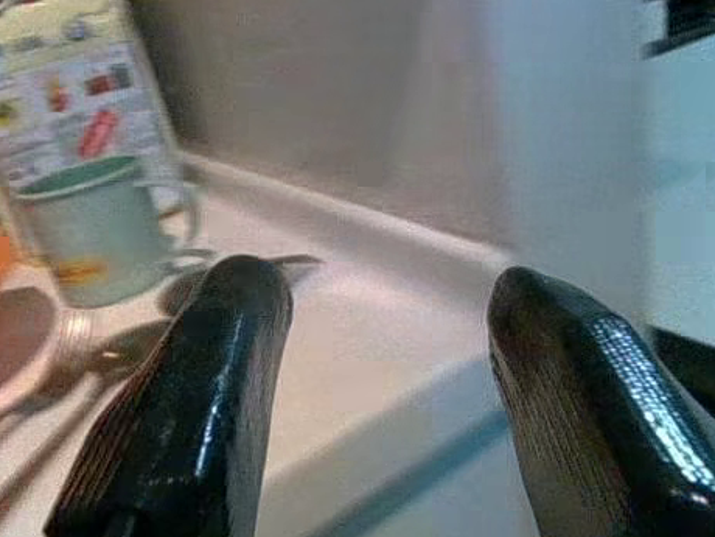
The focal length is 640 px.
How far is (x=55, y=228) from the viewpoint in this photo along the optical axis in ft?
1.22

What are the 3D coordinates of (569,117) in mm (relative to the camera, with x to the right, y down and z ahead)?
(89, -63, 266)

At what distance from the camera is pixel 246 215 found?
0.49 m

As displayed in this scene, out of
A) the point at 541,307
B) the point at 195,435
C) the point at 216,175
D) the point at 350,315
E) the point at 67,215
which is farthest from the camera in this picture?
the point at 216,175

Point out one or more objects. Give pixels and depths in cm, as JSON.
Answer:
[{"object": "pale green mug", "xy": [92, 228], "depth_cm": 37.5}, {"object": "printed carton", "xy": [44, 111], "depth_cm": 46.2}]

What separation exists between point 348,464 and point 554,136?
0.16 meters

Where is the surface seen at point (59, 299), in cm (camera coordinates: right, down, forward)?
(-19.7, 2.1, 41.3)

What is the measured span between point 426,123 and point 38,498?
217 millimetres

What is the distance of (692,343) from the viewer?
384 mm

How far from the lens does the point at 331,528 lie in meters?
0.26

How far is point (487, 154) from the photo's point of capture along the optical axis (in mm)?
257

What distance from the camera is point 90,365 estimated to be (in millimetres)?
320

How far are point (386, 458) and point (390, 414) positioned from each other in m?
0.02

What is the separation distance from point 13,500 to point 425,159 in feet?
0.72

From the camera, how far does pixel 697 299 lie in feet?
1.38

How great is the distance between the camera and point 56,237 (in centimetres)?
37.5

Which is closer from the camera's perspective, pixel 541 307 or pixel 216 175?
pixel 541 307

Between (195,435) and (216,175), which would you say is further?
(216,175)
